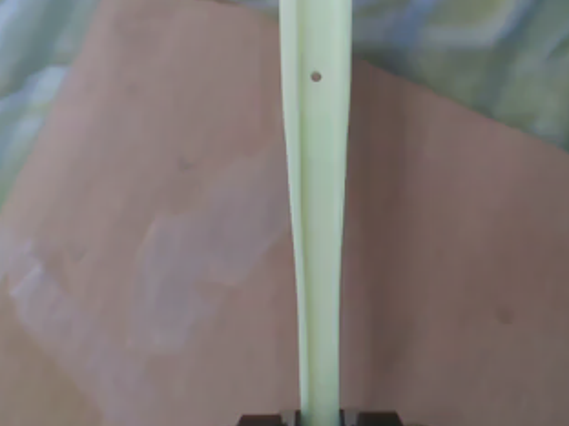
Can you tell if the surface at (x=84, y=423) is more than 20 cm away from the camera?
yes
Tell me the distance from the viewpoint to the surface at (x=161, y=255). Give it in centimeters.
Depth: 31.5 cm.
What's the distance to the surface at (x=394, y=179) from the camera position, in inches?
The surface at (x=394, y=179) sits about 12.3 in away.
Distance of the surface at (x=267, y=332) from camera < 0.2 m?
no
